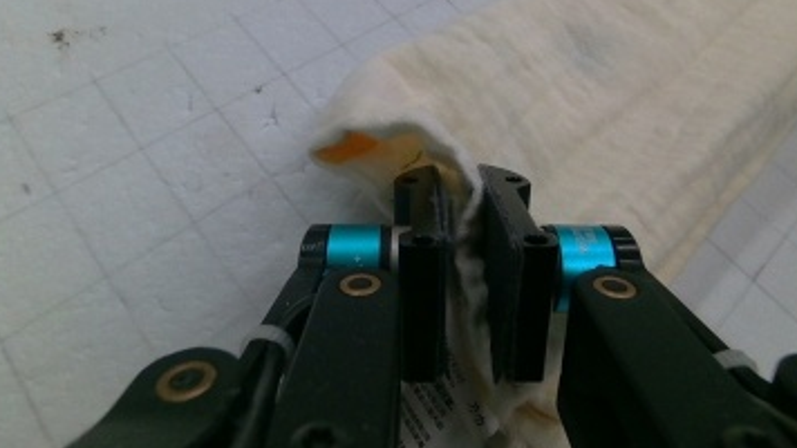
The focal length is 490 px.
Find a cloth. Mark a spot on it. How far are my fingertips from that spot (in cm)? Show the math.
Where the fingertips would meet: pixel (451, 218), depth ~ 11.4 cm
Cloth: pixel (625, 81), depth ~ 14.9 cm
Forward = object depth - fingertip depth = 14.9 - 11.4 = 3.5 cm
Right of the fingertips ~ 5.7 cm
Down from the fingertips ~ -4.0 cm
Straight-line distance = sqrt(forward**2 + right**2 + down**2) = sqrt(3.5**2 + 5.7**2 + (-4.0)**2) = 7.8 cm
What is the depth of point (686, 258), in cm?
12.3
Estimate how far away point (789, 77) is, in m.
0.16
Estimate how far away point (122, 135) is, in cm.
11.5
